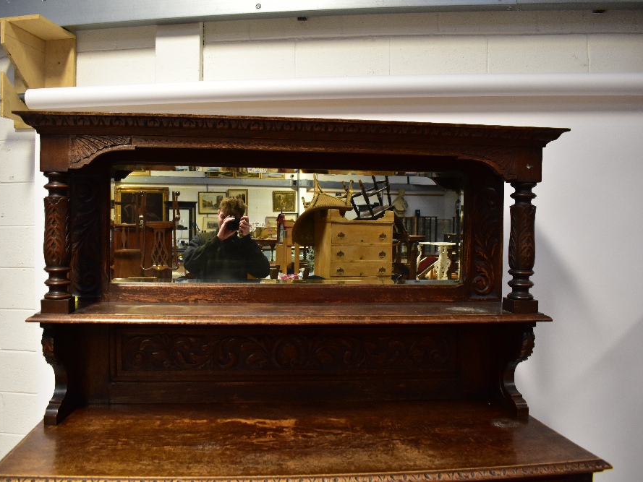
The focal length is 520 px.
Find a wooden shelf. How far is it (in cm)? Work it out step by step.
Pixel: (288, 313)
Edge pixels: (27, 320), (548, 316)
Apparent size = sqrt((548 - 27)**2 + (320 - 316)**2) = 521 px
Real size ~ 165.2 cm
Depth = focal length * real size / apparent size = 520 * 165.2 / 521 = 164.9 cm
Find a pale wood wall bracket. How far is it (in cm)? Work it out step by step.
Pixel: (32, 58)
Edge pixels: (27, 127), (35, 14)
Apparent size = sqrt((35 - 27)**2 + (127 - 14)**2) = 113 px
Real size ~ 45.4 cm
Depth = focal length * real size / apparent size = 520 * 45.4 / 113 = 208.9 cm
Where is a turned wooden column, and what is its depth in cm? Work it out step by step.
Pixel: (58, 246)
Edge pixels: (56, 172), (58, 312)
Apparent size = sqrt((58 - 56)**2 + (312 - 172)**2) = 140 px
Real size ~ 43.8 cm
Depth = focal length * real size / apparent size = 520 * 43.8 / 140 = 162.7 cm
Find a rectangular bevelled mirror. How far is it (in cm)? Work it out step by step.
Pixel: (285, 227)
Edge pixels: (111, 224), (461, 227)
Apparent size = sqrt((461 - 111)**2 + (227 - 224)**2) = 350 px
Real size ~ 125.1 cm
Depth = focal length * real size / apparent size = 520 * 125.1 / 350 = 185.9 cm
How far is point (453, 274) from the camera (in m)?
1.88
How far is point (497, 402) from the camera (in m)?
1.86
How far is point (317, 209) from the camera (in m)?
1.84
